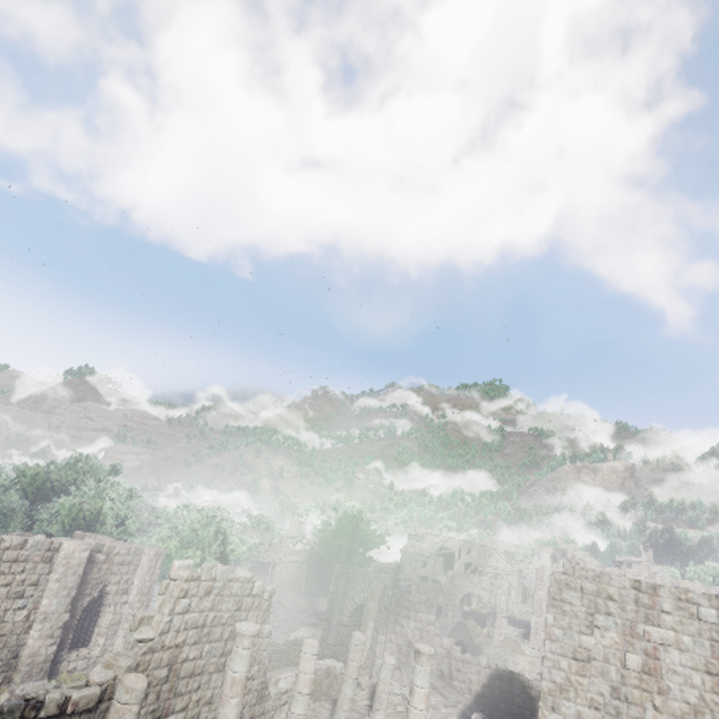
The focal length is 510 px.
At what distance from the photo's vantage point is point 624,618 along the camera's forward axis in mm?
14383

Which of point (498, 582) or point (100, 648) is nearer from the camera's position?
point (100, 648)

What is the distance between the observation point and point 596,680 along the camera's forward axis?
554 inches

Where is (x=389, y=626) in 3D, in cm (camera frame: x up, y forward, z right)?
(-1405, 2593, 161)

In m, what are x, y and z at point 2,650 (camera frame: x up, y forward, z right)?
(-12.17, 21.21, -14.67)

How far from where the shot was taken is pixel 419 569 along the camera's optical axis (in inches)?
2850

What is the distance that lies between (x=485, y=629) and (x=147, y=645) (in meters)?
56.6

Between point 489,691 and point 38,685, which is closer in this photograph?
point 38,685

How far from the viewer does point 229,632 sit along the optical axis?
15565 millimetres

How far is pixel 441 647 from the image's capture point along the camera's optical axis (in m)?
24.7

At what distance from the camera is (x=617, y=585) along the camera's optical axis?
14.7 m

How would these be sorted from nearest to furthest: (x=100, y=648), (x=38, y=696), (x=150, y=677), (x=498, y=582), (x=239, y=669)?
1. (x=38, y=696)
2. (x=239, y=669)
3. (x=150, y=677)
4. (x=100, y=648)
5. (x=498, y=582)

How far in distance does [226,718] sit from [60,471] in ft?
136

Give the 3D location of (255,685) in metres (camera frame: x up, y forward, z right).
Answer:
(-10.94, 16.75, -3.42)

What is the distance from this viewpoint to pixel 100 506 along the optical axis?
3684 centimetres

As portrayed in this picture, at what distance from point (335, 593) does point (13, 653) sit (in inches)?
829

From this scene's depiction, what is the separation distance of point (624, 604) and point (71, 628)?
23.9m

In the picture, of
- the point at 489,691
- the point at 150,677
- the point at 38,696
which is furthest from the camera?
the point at 489,691

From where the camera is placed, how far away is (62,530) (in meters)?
34.0

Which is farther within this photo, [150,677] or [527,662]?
[527,662]

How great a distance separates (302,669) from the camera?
14.7 metres

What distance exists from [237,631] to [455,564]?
220 feet

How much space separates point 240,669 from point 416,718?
16.0 ft
